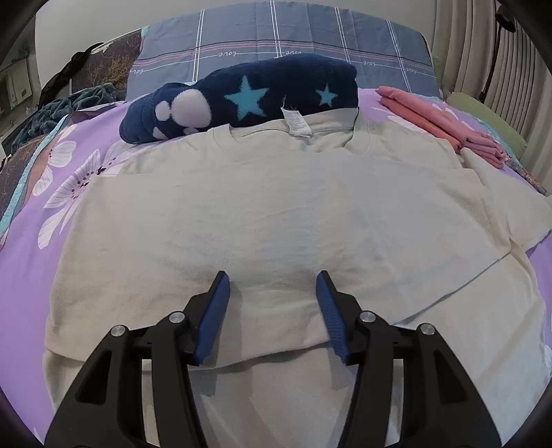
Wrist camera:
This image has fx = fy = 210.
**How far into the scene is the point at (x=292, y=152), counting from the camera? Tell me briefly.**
About 19.0 centimetres from the camera.

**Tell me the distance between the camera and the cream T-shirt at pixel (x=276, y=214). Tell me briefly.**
Somewhere near 14.4 centimetres.

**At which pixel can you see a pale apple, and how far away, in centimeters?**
I'd need a view that shows the pale apple, and this one doesn't.

